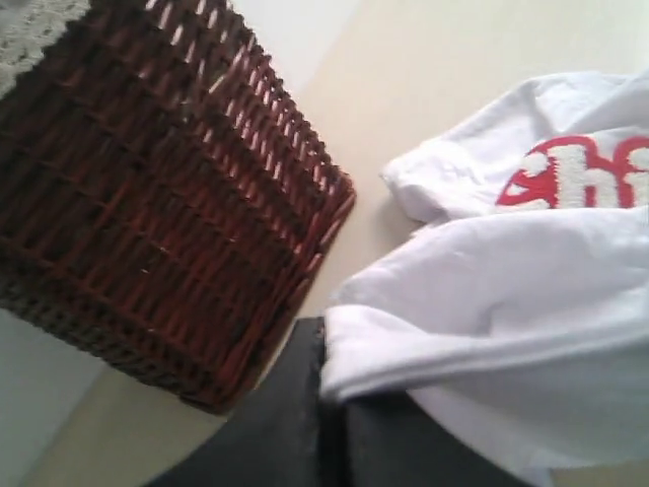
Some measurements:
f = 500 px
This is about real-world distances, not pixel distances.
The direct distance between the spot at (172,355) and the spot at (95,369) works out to 28 cm.
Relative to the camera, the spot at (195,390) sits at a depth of 43 cm.
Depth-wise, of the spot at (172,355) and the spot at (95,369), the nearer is the spot at (172,355).
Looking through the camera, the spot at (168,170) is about 37 cm away.
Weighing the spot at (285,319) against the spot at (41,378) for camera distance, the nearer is the spot at (285,319).
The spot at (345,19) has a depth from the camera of 87 cm.
